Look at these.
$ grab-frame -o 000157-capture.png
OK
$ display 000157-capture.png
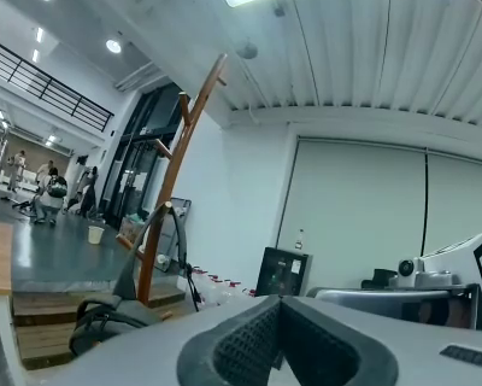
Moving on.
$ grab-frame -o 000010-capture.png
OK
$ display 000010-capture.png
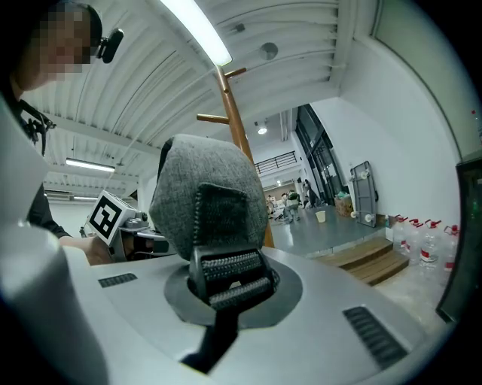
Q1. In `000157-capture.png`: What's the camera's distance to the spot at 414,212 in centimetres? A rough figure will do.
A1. About 148 cm.

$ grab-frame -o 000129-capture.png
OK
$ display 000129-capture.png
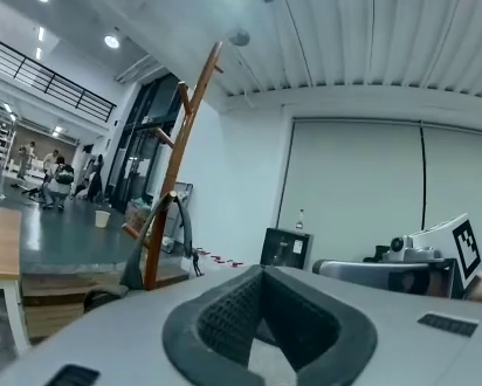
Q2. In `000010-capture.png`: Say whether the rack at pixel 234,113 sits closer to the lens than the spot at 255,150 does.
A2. Yes.

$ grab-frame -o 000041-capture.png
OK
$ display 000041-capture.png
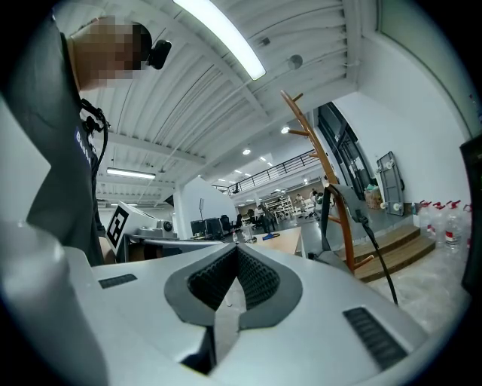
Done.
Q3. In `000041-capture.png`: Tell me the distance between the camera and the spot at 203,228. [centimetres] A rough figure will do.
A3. About 341 cm.

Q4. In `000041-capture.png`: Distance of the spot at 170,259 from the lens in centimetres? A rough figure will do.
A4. About 7 cm.

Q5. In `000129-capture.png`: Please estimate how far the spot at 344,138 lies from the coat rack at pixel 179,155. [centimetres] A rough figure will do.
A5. About 220 cm.

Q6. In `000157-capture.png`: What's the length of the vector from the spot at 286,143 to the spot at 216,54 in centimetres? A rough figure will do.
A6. About 139 cm.

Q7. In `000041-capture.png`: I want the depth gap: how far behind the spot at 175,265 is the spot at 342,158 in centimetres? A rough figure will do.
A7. About 357 cm.

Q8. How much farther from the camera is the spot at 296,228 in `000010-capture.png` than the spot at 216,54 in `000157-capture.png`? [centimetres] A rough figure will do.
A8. 94 cm.

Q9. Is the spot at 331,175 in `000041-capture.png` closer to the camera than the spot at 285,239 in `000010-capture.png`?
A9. Yes.

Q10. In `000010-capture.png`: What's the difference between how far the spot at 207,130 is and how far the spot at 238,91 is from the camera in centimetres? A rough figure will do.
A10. About 59 cm.

